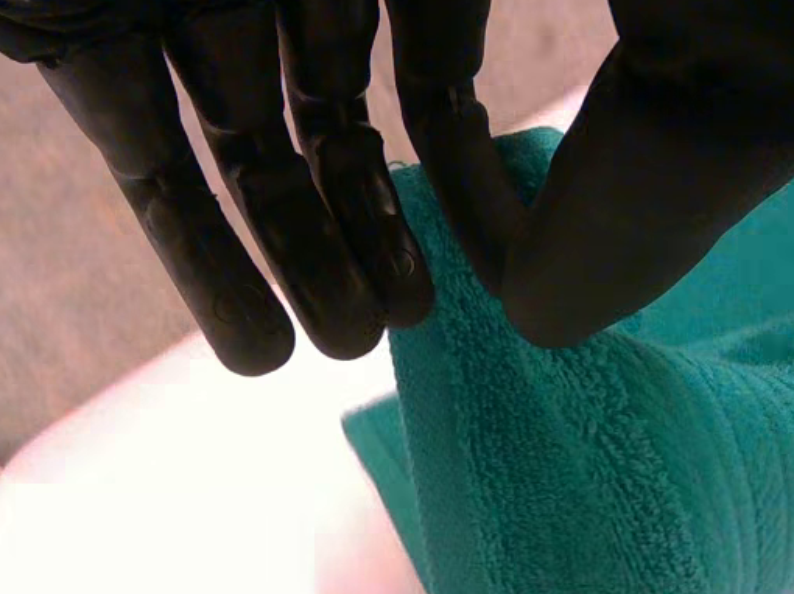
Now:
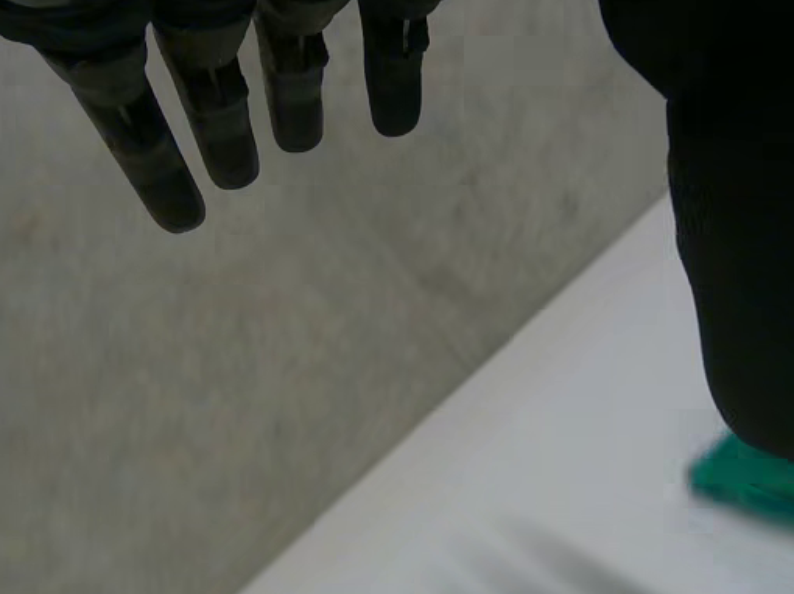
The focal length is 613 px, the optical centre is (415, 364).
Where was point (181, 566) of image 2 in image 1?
[116, 314]
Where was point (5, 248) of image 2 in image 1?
out of view
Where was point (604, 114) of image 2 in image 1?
out of view
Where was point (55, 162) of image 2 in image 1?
out of view
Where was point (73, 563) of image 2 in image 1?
[9, 293]
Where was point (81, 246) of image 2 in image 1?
out of view
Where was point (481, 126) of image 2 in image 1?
out of view
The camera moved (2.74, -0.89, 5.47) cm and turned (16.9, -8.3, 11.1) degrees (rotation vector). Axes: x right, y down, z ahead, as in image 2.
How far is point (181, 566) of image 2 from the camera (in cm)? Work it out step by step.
Match in image 1: (116, 314)
Lens distortion: small
With the camera's turn undone = (116, 314) rotated by (-16.9, 8.3, -11.1) degrees = (225, 543)
Shift in x = 225 - 181 = 44 px
Pixels from centre = 225 - 415 = -190 px
Depth = (focal length * move right - pixels from centre * move ahead) / shift = (613 * 2.74 - (-190) * 5.47) / 44 = (1679.62 - (-1039.3)) / 44 = 2718.92 / 44 = 61.8 cm
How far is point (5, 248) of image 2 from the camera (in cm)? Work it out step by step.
Match in image 1: out of view, so can't triangulate
Depth by eye: about 56.4 cm
